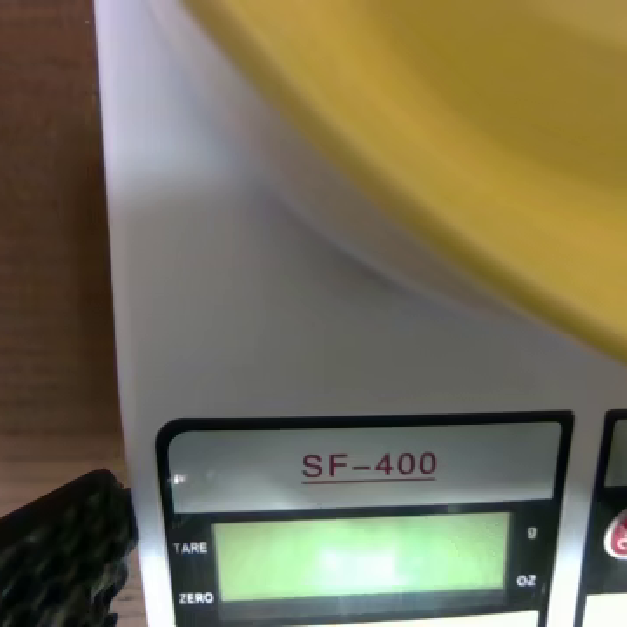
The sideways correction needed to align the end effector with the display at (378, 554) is 0.2 centimeters to the left.
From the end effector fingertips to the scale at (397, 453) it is 1.1 centimeters.
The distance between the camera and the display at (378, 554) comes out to 9.9 centimeters.
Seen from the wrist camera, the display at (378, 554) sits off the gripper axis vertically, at 0.9 centimeters down.
